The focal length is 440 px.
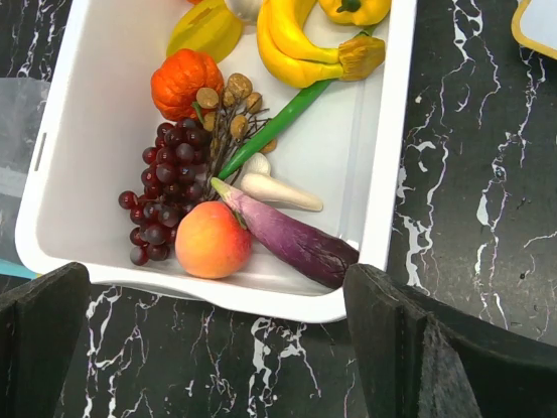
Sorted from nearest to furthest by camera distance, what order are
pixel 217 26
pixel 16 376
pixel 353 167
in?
pixel 16 376 → pixel 353 167 → pixel 217 26

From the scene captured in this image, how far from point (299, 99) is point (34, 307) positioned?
15.04 inches

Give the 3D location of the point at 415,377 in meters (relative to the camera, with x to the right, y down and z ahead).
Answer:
(0.029, 0.036, 0.095)

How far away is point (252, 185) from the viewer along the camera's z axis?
16.53 inches

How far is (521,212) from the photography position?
377 millimetres

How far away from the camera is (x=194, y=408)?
426mm

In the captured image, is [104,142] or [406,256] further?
[104,142]

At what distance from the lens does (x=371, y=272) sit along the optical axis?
0.13 meters

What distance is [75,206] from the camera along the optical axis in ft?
1.32

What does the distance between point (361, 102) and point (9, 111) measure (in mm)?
528

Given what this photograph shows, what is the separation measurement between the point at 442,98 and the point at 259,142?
0.578 feet

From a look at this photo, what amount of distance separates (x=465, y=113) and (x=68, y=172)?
37.0 cm

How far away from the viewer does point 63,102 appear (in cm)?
39.0

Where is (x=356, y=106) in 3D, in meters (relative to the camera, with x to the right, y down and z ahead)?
(0.076, -0.102, 0.446)

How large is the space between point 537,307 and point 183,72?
377 millimetres

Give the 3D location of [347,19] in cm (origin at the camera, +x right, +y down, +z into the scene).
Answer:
(6.8, -18.8, 44.7)

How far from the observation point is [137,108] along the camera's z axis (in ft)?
1.56

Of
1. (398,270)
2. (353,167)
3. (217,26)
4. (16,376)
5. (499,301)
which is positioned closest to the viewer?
(16,376)

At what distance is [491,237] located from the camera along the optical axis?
380 millimetres

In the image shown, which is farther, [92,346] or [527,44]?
[92,346]

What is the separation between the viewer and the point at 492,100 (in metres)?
0.41

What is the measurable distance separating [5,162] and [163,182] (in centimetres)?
33.7

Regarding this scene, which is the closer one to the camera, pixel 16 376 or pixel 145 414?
pixel 16 376
